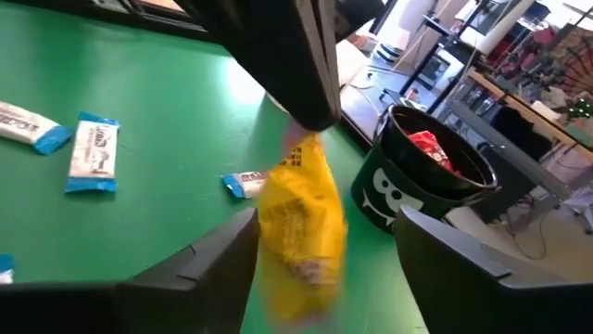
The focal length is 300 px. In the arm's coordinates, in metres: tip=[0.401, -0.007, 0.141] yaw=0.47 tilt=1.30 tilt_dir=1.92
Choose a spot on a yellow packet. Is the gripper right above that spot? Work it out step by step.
Yellow packet: at (299, 221)
Spot straight below the gripper: (330, 218)
Gap right in the picture ~ -0.012 m
Gap up in the picture ~ -0.006 m
Picture right, in the arm's axes = (cos(yaw), sin(yaw)) = (cos(0.47), sin(0.47)) = (0.892, 0.453)
Picture up, in the arm's axes = (-sin(yaw), cos(yaw)) = (-0.453, 0.892)
Move = gap right * picture right + gap up * picture up = -0.012 * (0.892, 0.453) + (-0.006) * (-0.453, 0.892) = (-0.008, -0.011) m
Goal = tip + move = (0.401, -0.007) + (-0.008, -0.011) = (0.393, -0.018) m
Length of the move = sqrt((-0.008)**2 + (-0.011)**2) = 0.014 m
Lined up (within 0.02 m)? 0.014 < 0.02, so yes
